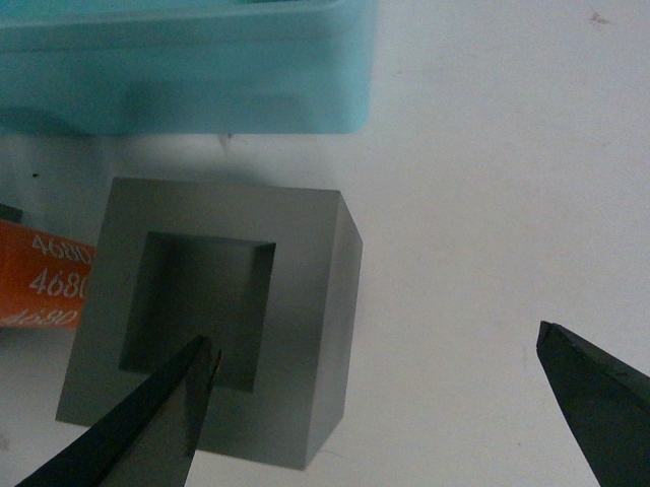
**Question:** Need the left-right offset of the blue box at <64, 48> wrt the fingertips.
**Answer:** 4.3 inches to the left.

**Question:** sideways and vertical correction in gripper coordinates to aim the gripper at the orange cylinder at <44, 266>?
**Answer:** 5.2 inches to the left, then 1.0 inches down.

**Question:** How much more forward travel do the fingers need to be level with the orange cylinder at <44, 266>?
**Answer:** 2.8 inches.

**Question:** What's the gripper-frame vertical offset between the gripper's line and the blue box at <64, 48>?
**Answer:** 2.3 inches up.

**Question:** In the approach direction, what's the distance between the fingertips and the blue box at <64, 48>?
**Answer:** 3.8 inches.

